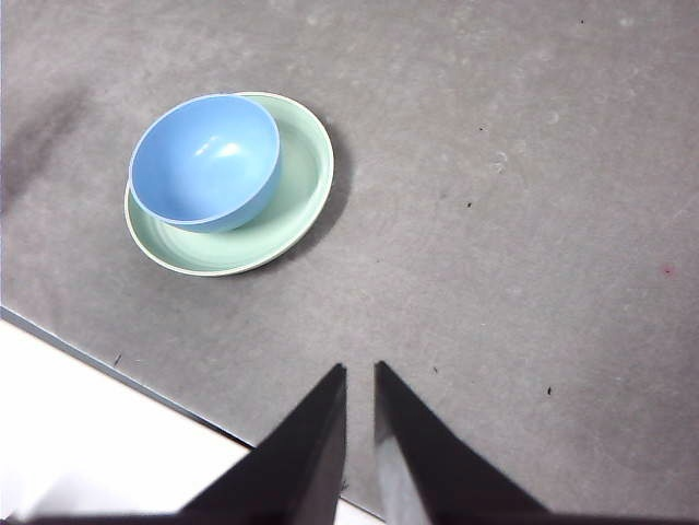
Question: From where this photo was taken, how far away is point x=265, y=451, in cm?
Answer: 8.2

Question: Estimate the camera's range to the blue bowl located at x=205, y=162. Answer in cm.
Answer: 47.1

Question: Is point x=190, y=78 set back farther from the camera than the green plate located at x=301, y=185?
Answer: yes

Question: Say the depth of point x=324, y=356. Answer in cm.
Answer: 39.3

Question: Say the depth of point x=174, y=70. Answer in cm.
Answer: 55.9

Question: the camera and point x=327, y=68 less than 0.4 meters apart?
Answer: no

